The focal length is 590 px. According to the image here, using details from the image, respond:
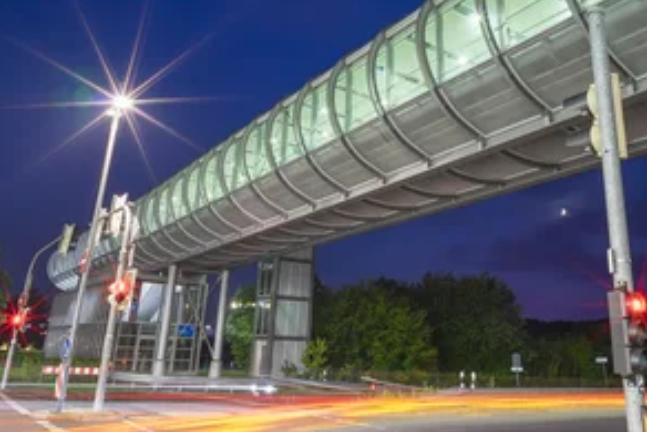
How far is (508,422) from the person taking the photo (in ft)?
66.0

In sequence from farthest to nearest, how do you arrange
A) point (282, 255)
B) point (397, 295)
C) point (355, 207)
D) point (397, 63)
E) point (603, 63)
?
point (397, 295), point (282, 255), point (355, 207), point (397, 63), point (603, 63)

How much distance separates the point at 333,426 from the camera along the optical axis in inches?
694

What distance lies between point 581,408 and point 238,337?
40.0m

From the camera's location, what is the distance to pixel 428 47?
16.7 m

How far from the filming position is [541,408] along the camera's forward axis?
26010mm

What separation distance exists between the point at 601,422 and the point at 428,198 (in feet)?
32.2

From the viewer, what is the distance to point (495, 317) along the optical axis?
51799 millimetres

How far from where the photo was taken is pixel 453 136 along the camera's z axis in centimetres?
1809

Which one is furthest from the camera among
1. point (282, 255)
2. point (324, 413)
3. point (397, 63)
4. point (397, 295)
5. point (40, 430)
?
point (397, 295)

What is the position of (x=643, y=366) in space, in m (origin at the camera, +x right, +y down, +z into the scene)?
(2.41, 1.11, 4.46)

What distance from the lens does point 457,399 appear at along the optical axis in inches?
1201

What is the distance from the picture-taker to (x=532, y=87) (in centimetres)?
1436

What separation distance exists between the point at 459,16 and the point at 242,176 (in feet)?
52.6

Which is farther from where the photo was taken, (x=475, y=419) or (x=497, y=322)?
(x=497, y=322)

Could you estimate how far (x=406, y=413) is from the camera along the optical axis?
2264 cm

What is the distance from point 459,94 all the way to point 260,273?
2838 cm

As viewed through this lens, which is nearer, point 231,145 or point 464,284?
point 231,145

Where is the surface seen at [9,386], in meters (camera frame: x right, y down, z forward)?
(-15.14, 8.04, 32.25)

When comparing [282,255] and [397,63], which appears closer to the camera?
[397,63]

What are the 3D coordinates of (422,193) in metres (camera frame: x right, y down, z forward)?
(3.98, -0.95, 23.45)

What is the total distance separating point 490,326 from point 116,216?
38.4 metres

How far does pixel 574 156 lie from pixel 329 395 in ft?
64.5
